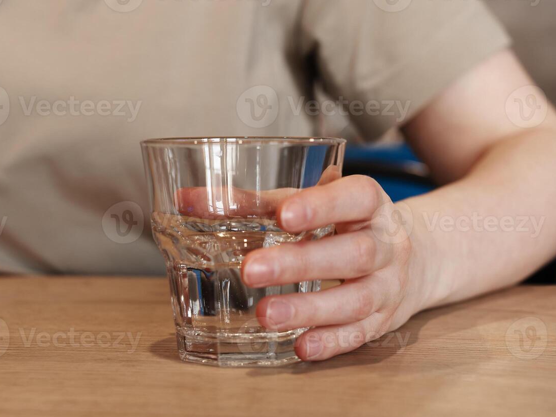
Input: How much jaw opening does the clear glass tumbler seen at (x=226, y=230) require?
Output: 9.8 cm
Input: What's the range from the camera to the clear glass tumbler seen at (x=226, y=230)?
Output: 41.3 cm
